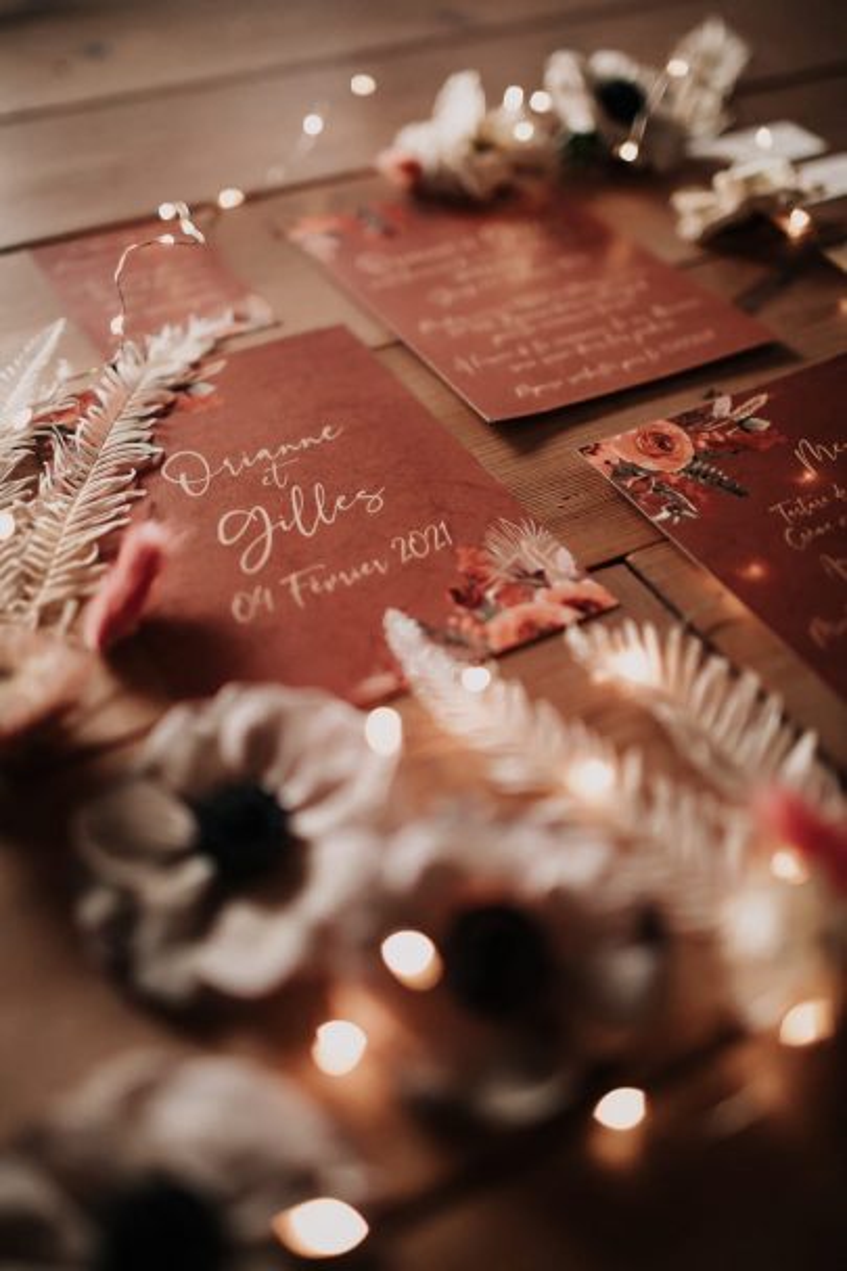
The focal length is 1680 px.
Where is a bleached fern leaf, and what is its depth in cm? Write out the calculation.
Location: (582, 778)
Endpoints: (385, 632), (733, 883)
Span in the image = √((733 − 385)² + (883 − 632)²) = 429 px
Physical span ≈ 11.4 cm
Distance from the camera = focal length × physical span ÷ span in the image = 1680 × 11.4 ÷ 429 = 44.6 cm
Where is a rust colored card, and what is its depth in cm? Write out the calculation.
Location: (525, 302)
Endpoints: (291, 235), (768, 339)
Span in the image = √((768 − 291)² + (339 − 235)²) = 488 px
Physical span ≈ 17.4 cm
Distance from the camera = focal length × physical span ÷ span in the image = 1680 × 17.4 ÷ 488 = 59.9 cm
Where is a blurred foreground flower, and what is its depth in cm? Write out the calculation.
Location: (231, 845)
Endpoints: (126, 979), (339, 703)
Span in the image = √((339 − 126)² + (979 − 703)²) = 349 px
Physical span ≈ 8.9 cm
Distance from the camera = focal length × physical span ÷ span in the image = 1680 × 8.9 ÷ 349 = 42.8 cm
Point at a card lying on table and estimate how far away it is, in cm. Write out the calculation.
Location: (337, 529)
Endpoints: (149, 483), (613, 601)
Span in the image = √((613 − 149)² + (601 − 483)²) = 479 px
Physical span ≈ 14.6 cm
Distance from the camera = focal length × physical span ÷ span in the image = 1680 × 14.6 ÷ 479 = 51.2 cm
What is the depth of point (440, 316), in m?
0.59
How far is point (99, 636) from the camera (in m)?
0.47
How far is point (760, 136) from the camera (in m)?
0.69
